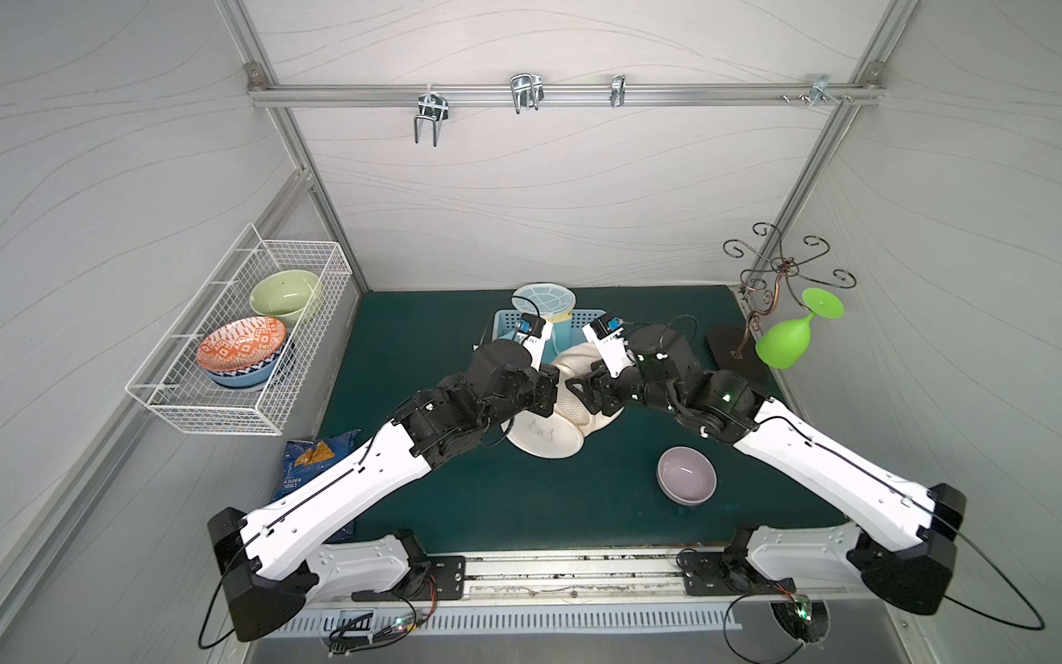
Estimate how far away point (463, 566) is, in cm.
76.3
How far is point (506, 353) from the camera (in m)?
0.501
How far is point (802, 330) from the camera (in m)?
0.800
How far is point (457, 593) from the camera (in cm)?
73.7
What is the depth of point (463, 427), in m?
0.467
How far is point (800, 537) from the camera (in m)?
0.579
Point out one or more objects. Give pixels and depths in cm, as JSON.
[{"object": "green plastic wine glass", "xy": [785, 343], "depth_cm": 81.5}]
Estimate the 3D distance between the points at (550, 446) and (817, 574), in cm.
42.6
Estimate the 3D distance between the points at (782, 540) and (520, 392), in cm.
46.3
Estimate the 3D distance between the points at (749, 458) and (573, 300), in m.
0.662
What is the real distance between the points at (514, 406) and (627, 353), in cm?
16.0
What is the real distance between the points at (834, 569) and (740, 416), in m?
0.244
